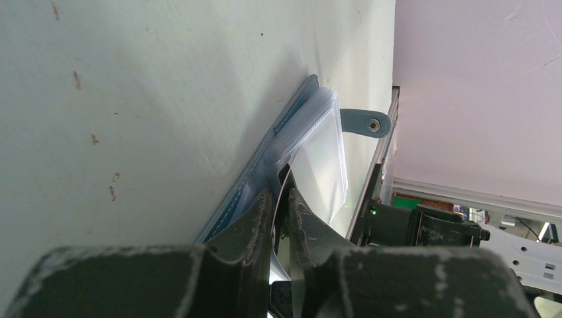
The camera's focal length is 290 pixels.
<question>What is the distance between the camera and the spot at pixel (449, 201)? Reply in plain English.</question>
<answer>The picture puts the spot at pixel (449, 201) at a depth of 72.4cm.</answer>
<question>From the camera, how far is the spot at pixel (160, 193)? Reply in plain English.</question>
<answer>The spot at pixel (160, 193) has a depth from the camera of 9.6cm.</answer>
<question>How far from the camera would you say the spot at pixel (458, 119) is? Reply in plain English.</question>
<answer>In this image, the depth of the spot at pixel (458, 119) is roughly 60.3cm.</answer>
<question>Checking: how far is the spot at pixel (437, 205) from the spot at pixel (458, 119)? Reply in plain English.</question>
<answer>Going straight from the spot at pixel (437, 205) to the spot at pixel (458, 119) covers 25.1cm.</answer>
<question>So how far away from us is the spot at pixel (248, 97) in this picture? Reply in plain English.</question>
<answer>The range from the camera to the spot at pixel (248, 97) is 13.2cm.</answer>
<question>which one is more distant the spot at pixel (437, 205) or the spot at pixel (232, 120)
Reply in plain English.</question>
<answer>Looking at the spot at pixel (437, 205) and the spot at pixel (232, 120), the one further back is the spot at pixel (437, 205).</answer>
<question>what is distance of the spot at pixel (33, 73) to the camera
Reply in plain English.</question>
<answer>Relative to the camera, the spot at pixel (33, 73) sits at a depth of 6.1cm.</answer>
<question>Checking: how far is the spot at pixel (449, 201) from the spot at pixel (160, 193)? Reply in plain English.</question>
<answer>Going straight from the spot at pixel (449, 201) to the spot at pixel (160, 193) covers 78.9cm.</answer>
